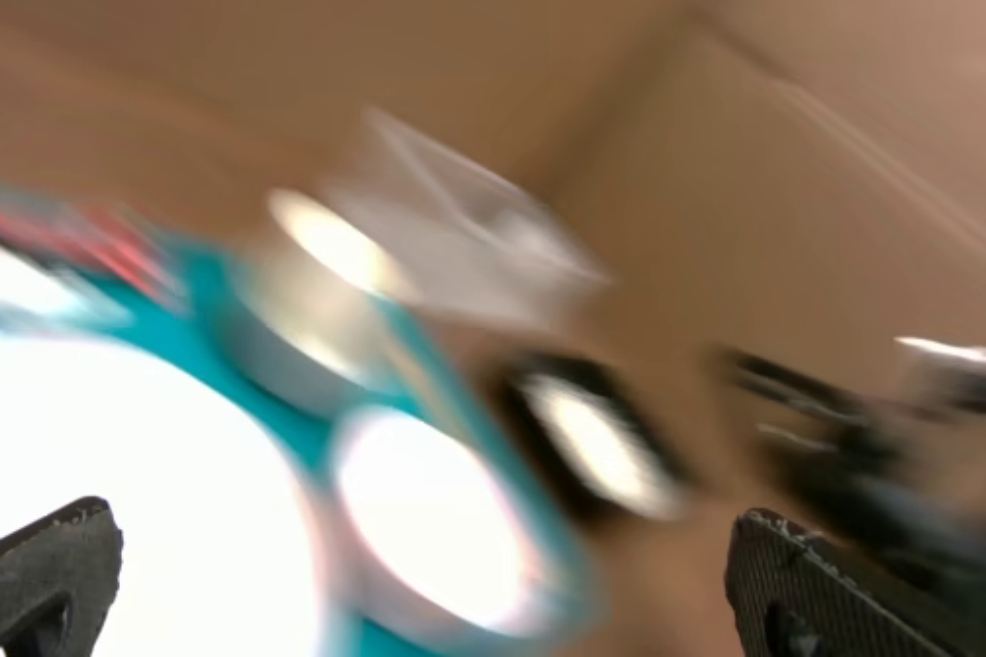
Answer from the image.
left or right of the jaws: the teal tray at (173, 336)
left

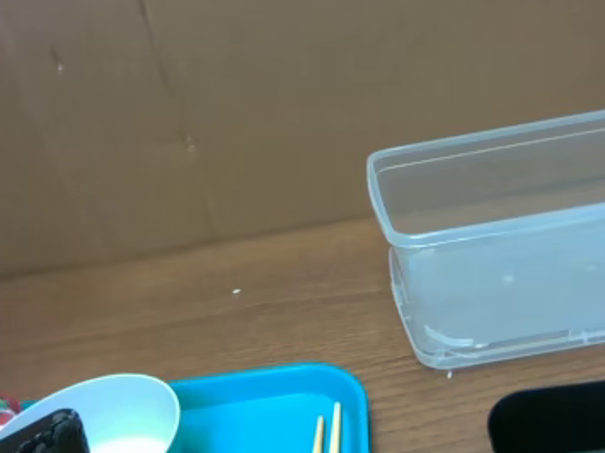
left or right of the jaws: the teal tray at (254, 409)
left

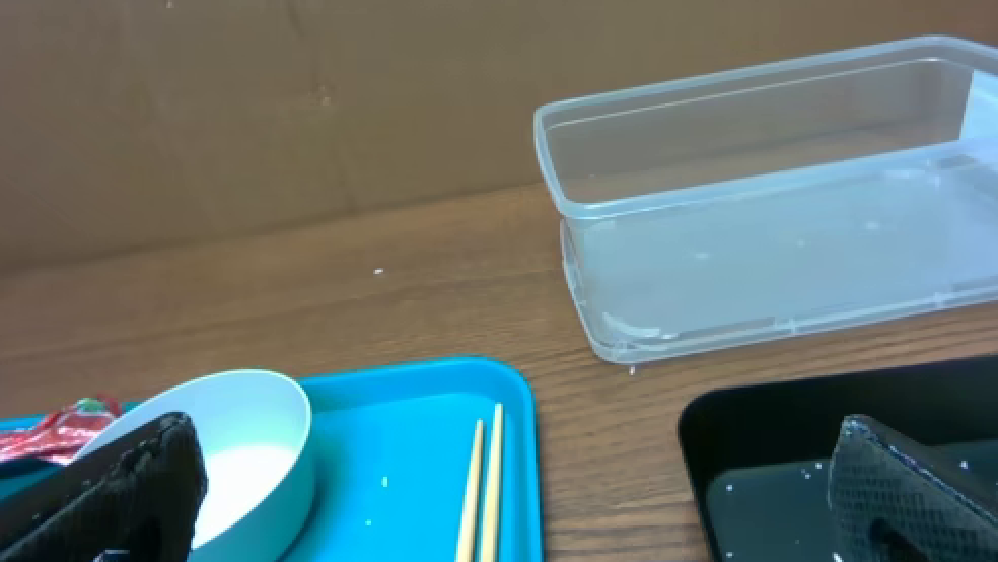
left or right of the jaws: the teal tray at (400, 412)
left

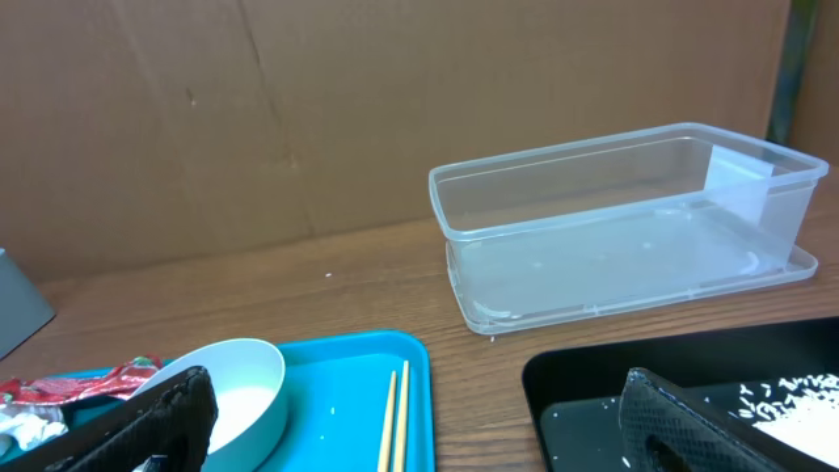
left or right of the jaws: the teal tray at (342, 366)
left

